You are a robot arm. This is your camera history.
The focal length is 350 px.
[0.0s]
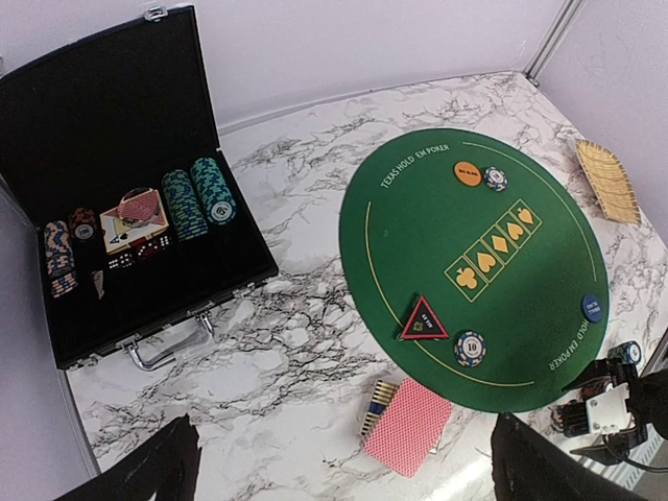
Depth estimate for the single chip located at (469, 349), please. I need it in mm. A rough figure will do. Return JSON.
{"estimate_mm": 407}

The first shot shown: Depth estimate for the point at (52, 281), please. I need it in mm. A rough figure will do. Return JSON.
{"estimate_mm": 337}

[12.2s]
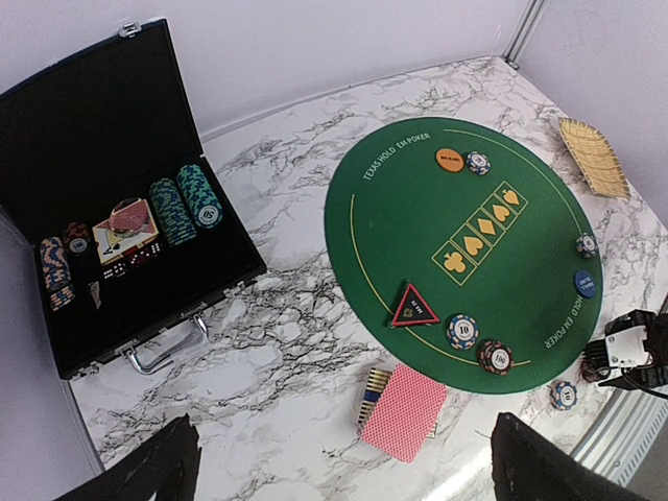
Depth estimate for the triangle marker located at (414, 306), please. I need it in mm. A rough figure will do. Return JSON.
{"estimate_mm": 425}

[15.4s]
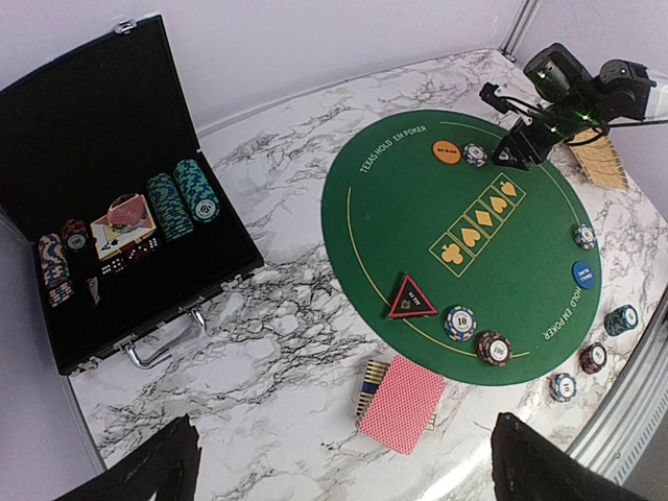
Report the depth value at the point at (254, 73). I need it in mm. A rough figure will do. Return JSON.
{"estimate_mm": 509}

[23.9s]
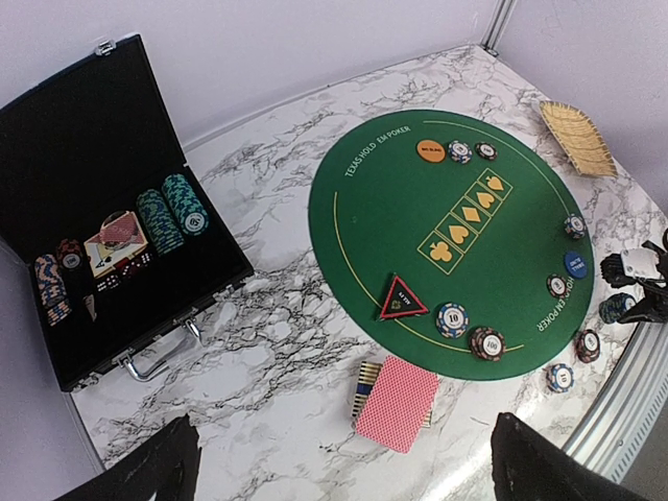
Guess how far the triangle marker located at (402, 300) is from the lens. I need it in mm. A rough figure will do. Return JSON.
{"estimate_mm": 430}

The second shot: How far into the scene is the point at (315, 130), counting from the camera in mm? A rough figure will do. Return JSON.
{"estimate_mm": 557}

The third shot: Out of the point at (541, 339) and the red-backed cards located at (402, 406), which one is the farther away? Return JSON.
{"estimate": "point at (541, 339)"}

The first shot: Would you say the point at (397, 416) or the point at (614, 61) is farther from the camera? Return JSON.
{"estimate": "point at (614, 61)"}

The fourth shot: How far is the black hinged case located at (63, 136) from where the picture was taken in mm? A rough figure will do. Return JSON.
{"estimate_mm": 322}

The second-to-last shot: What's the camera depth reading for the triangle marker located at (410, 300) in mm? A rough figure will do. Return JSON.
{"estimate_mm": 425}

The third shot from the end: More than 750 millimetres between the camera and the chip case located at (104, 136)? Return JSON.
{"estimate": false}

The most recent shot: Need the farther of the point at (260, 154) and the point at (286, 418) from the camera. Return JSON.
{"estimate": "point at (260, 154)"}

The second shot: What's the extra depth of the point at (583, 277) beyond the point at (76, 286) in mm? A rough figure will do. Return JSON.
{"estimate_mm": 104}

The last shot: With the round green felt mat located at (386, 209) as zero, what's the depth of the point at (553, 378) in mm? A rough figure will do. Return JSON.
{"estimate_mm": -113}

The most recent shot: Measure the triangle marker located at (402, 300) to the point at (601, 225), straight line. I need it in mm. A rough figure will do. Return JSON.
{"estimate_mm": 441}

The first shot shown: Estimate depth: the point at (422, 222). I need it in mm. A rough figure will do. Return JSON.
{"estimate_mm": 492}

